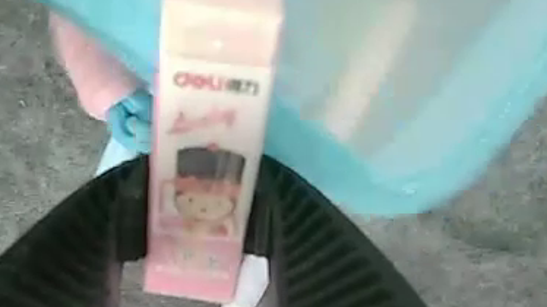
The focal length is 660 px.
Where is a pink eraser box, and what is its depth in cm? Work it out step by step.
Location: (208, 146)
Edge pixels: (153, 121), (262, 138)
Size in pixels = √((262 − 153)² + (138 − 121)²) = 110 px
Actual size ≈ 1.8 cm
Distance = focal length × actual size ÷ size in pixels = 660 × 1.8 ÷ 110 = 10.8 cm
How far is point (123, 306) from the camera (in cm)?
26.4
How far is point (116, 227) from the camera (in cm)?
11.1
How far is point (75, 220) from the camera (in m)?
0.109
